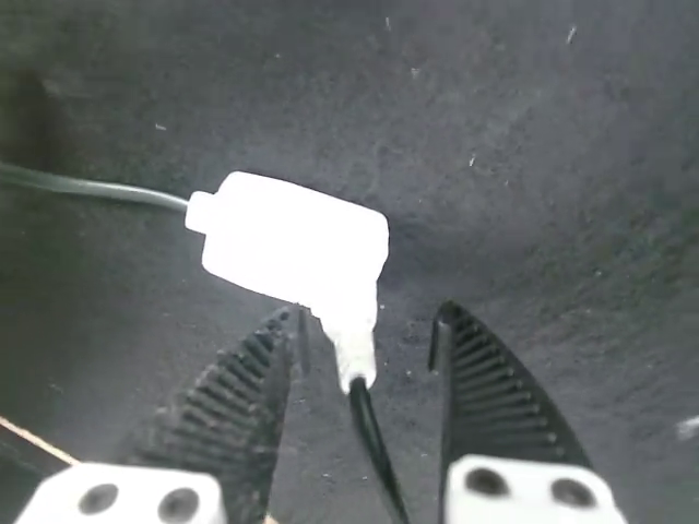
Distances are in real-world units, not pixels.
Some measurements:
How far from pixel (576, 200) is pixel (86, 253)? No need to be exact.
Answer:
About 15 cm.
How far off is pixel (576, 200) from whoever took this picture? No need to be exact.
Answer:
About 14 cm.
how far away is pixel (275, 107) from the camera in this shot
No need to be exact.
Answer:
About 13 cm.
Estimate the extra distance from the camera to the larger white socket block at pixel (288, 240) compared with pixel (236, 464). No need to be exact.
Answer:
About 6 cm.
